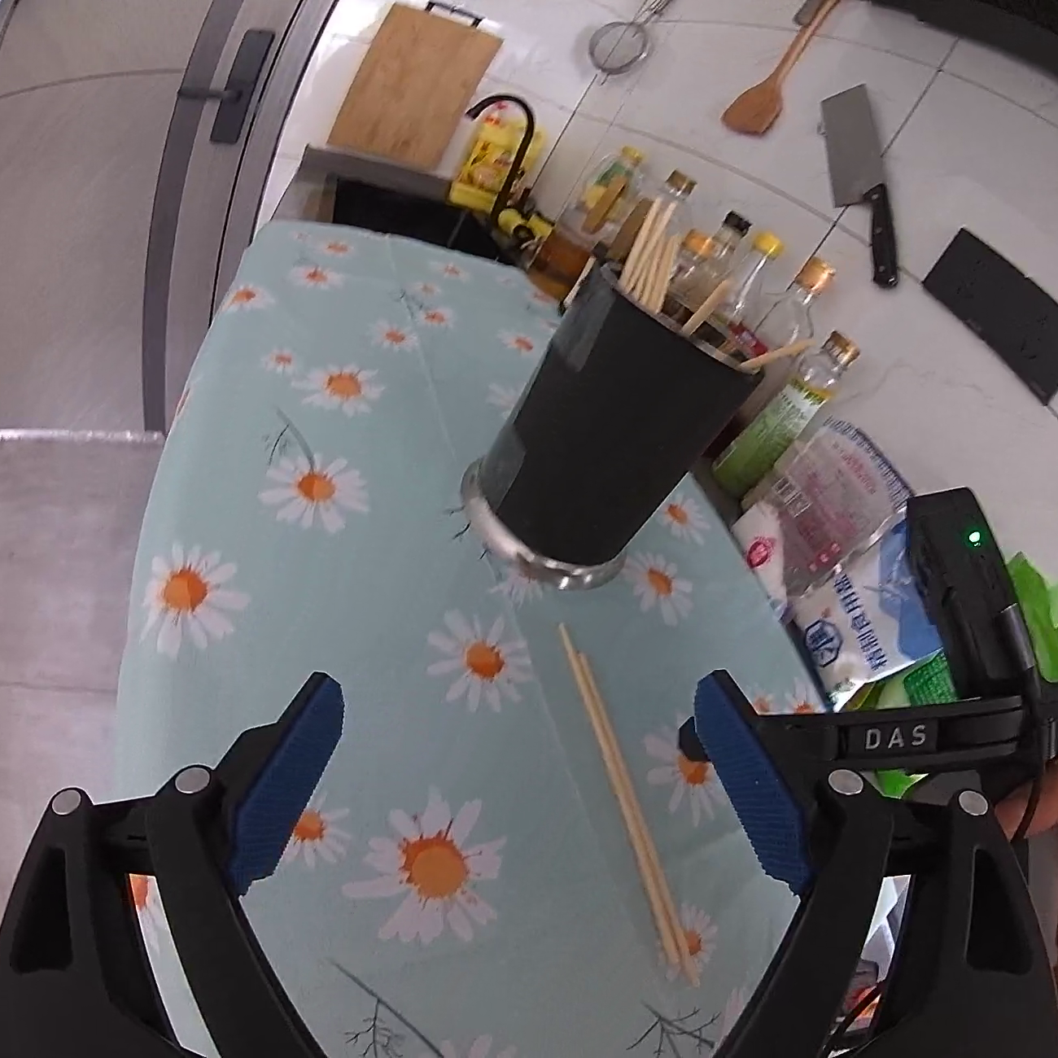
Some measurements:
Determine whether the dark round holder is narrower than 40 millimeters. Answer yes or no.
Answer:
no
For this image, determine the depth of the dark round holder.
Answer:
225 millimeters.
